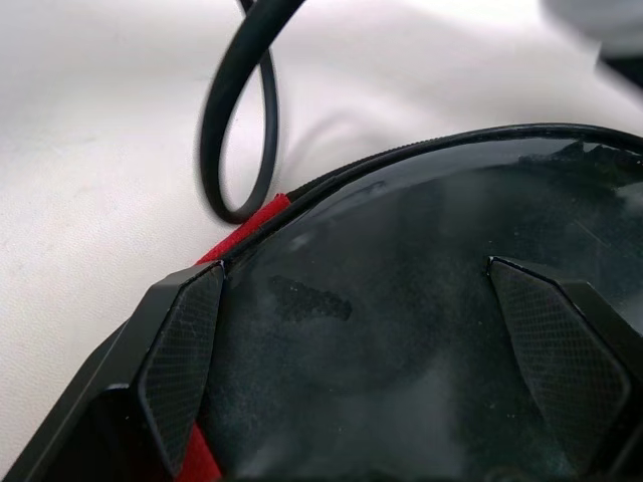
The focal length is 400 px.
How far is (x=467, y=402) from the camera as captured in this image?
0.284 feet

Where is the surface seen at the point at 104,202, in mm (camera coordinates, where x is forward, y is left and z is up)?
(125, 67, 12)

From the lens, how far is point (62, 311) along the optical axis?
104mm

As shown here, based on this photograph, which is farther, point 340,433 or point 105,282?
point 105,282

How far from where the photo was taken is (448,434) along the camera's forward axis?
83 millimetres

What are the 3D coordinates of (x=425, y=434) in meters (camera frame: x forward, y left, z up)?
(0.083, -0.023, -0.041)

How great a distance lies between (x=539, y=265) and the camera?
0.286 ft

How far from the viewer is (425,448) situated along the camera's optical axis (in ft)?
0.268

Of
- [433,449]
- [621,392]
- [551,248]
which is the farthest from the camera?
[551,248]

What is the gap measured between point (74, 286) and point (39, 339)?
16 mm

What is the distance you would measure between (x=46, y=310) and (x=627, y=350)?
0.127 meters

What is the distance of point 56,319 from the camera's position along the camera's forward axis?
0.103 meters

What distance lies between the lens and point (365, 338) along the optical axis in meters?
0.095

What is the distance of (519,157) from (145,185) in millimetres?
118

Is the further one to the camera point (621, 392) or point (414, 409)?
point (414, 409)

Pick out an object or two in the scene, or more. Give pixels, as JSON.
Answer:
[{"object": "black cable", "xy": [242, 109]}]

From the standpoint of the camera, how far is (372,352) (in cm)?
9.3

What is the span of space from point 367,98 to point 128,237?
104 mm
